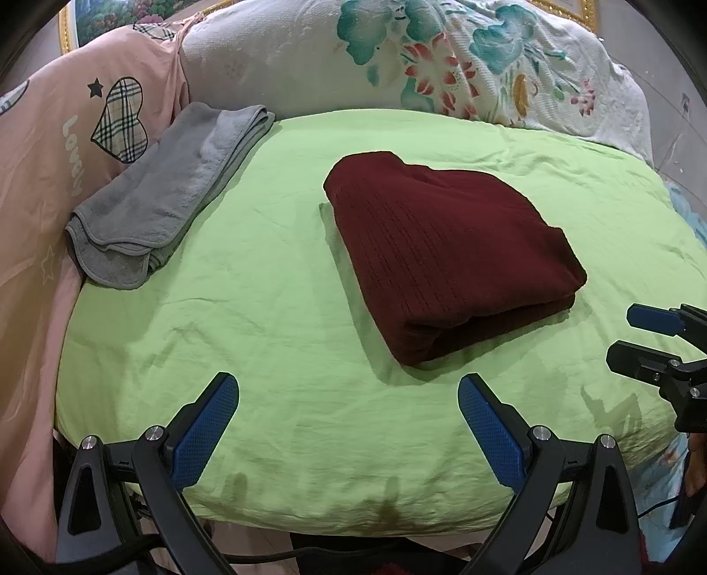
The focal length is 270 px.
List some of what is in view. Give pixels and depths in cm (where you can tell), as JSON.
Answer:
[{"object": "lime-green sheet", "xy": [265, 310], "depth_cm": 26.0}, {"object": "floral pillow", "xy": [442, 67]}, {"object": "pink heart-print quilt", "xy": [40, 177]}]

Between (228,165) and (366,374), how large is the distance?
44.3 centimetres

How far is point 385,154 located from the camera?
1.032ft

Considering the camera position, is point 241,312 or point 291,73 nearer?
point 241,312

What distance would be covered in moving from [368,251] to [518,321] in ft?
0.502

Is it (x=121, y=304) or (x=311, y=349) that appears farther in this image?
(x=121, y=304)

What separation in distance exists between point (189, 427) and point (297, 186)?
390 mm

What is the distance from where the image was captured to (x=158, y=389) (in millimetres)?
207

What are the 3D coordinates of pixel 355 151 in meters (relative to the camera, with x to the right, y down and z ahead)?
(0.013, -0.261, 0.440)

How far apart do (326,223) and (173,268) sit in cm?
21.8

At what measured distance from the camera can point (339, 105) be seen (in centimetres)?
52.4

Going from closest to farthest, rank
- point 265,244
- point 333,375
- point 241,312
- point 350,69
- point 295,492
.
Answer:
point 295,492
point 333,375
point 241,312
point 265,244
point 350,69

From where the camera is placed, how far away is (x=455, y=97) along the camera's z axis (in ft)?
1.573

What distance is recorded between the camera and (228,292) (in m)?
0.278

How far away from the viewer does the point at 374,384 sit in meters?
0.207

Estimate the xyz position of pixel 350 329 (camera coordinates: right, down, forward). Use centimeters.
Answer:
(0.2, 2.9, 23.9)

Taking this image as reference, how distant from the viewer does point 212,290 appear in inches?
11.10

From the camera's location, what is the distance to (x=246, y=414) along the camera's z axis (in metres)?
0.197
